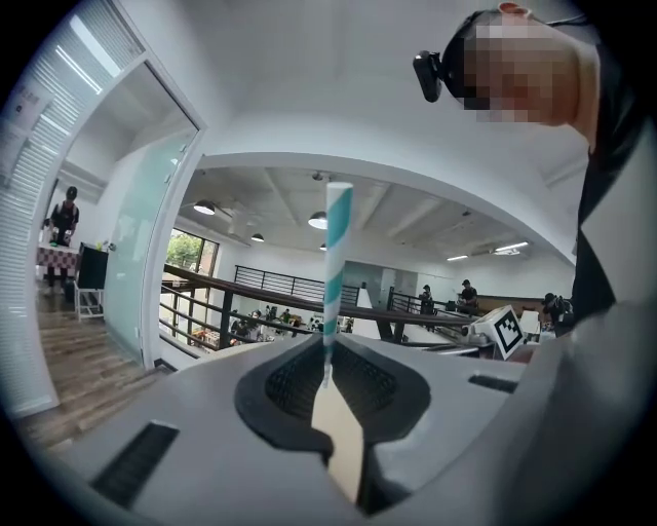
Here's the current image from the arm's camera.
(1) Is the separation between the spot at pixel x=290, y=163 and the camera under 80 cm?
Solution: Nope
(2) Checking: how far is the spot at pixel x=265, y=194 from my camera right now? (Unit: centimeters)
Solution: 431.5
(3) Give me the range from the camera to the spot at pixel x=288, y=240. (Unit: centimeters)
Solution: 676.8
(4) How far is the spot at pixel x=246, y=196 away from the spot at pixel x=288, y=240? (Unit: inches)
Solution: 108.7
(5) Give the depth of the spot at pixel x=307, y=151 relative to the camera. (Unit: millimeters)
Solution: 1123
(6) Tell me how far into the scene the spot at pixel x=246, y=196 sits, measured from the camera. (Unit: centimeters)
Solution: 440.4
